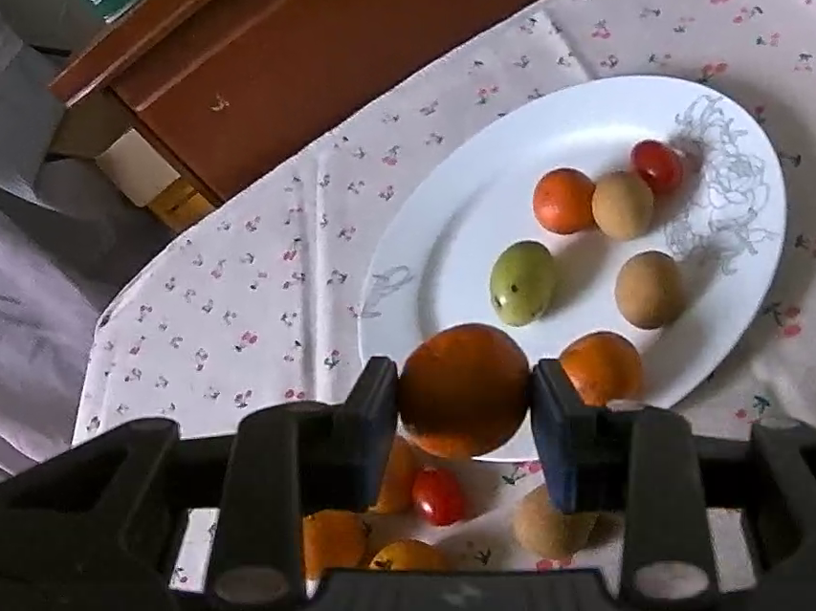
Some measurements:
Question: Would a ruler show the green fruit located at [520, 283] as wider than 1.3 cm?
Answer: Yes

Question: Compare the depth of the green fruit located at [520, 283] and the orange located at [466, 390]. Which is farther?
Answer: Measured from the camera, the farther of the green fruit located at [520, 283] and the orange located at [466, 390] is the green fruit.

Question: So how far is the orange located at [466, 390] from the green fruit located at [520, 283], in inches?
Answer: Straight-line distance, the orange located at [466, 390] to the green fruit located at [520, 283]: 6.0 in.

